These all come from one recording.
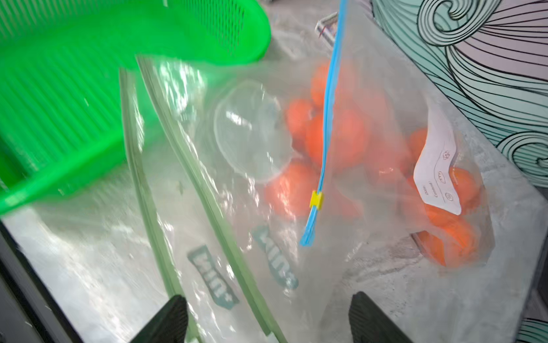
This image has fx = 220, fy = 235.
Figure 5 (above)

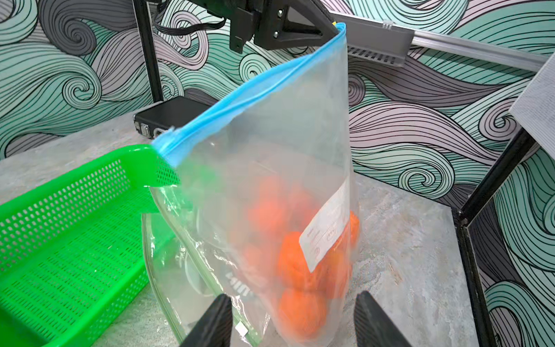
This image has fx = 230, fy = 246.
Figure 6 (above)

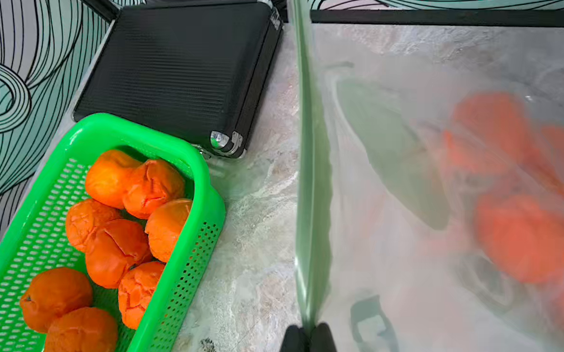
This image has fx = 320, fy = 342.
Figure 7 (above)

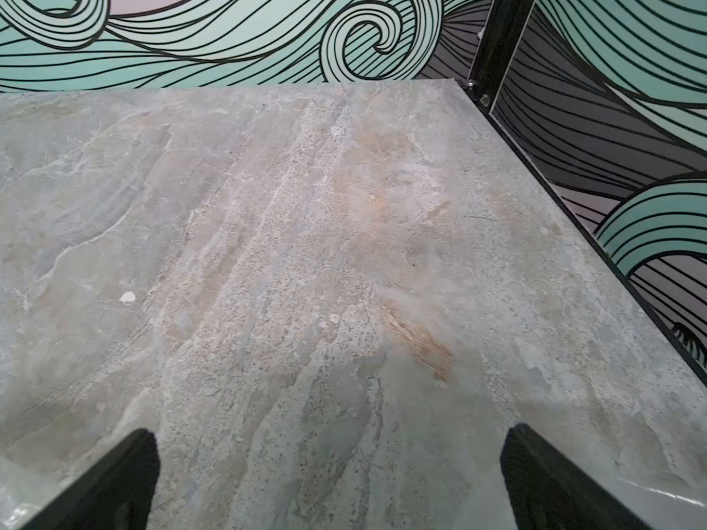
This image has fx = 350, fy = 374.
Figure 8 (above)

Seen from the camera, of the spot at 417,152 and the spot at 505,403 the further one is the spot at 417,152.
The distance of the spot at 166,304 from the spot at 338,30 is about 34 centimetres.
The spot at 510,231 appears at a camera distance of 28 centimetres.
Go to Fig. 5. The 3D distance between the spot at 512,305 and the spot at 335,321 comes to 34 centimetres.
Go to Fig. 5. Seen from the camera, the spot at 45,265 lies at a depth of 22 centimetres.
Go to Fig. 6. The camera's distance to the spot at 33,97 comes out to 65 centimetres.
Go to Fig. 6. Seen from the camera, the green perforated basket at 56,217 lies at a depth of 45 centimetres.
